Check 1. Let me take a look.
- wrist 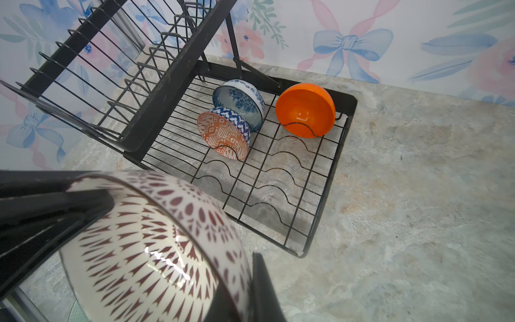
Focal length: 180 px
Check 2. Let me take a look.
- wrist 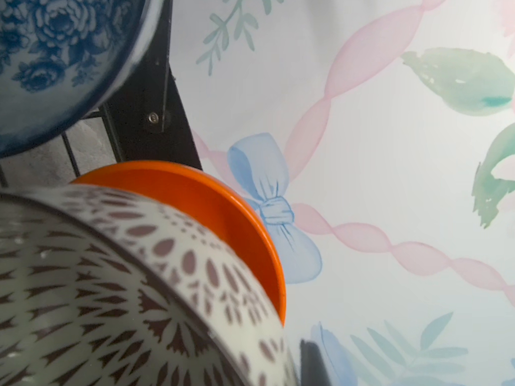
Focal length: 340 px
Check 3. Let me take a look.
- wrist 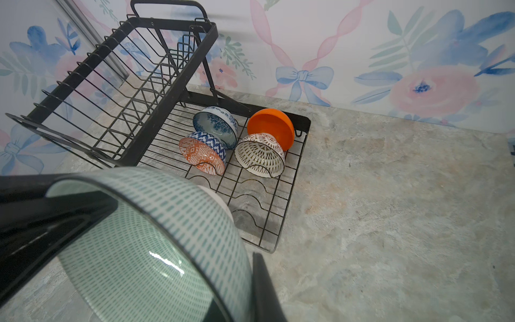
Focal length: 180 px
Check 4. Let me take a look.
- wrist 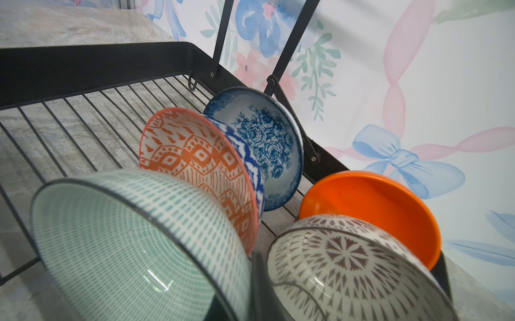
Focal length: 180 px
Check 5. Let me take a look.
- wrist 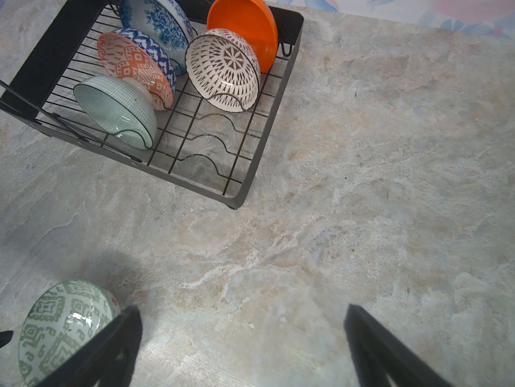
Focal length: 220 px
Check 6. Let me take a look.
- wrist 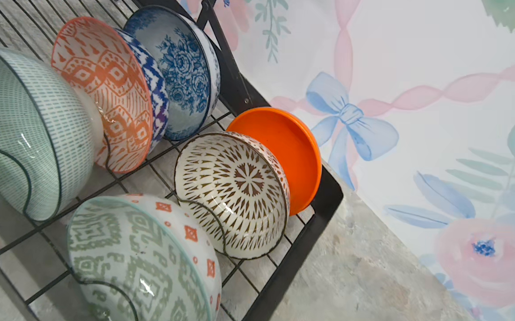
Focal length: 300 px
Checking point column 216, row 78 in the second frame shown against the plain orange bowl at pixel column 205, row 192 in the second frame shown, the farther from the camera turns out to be point column 216, row 78 in the second frame shown.
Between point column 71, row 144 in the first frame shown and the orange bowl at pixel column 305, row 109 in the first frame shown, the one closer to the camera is the orange bowl at pixel column 305, row 109 in the first frame shown.
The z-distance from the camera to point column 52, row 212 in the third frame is 7.6 centimetres.
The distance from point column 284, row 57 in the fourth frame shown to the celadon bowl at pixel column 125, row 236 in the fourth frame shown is 21.3 centimetres.
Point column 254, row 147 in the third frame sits 42.7 centimetres from the camera.
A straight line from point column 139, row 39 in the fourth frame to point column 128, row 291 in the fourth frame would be 43.0 centimetres long.
